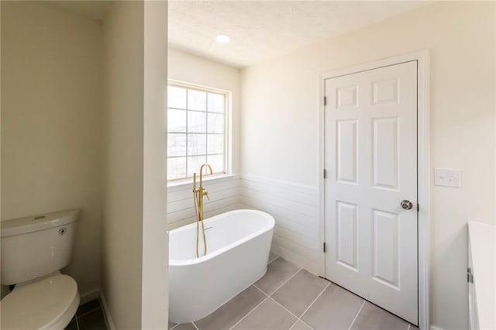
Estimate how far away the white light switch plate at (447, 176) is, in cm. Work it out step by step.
Opposite edges: (434, 177), (460, 177)
True size ≈ 19.3 cm
Size in the image = 460 − 434 = 26 px
Focal length ≈ 200 px
Distance = focal length × true size / size in the image = 200 × 19.3 / 26 = 148.5 cm
